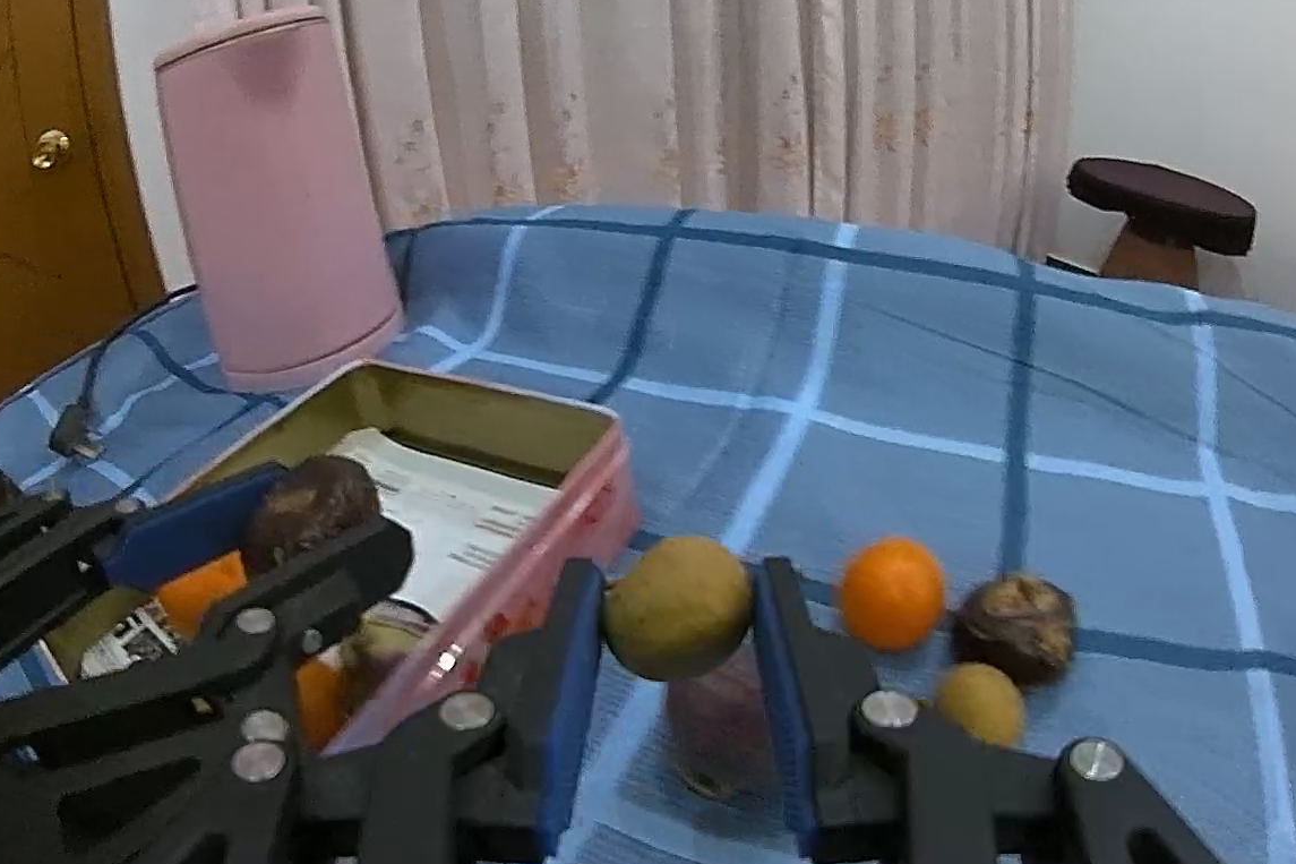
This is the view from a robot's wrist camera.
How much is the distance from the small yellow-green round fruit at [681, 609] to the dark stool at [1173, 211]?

approx 201.2 centimetres

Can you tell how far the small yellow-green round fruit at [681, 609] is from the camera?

Depth: 10.7 centimetres.

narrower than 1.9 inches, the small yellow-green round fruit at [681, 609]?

Yes.

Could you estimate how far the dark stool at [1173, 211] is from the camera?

Roughly 147.2 centimetres.

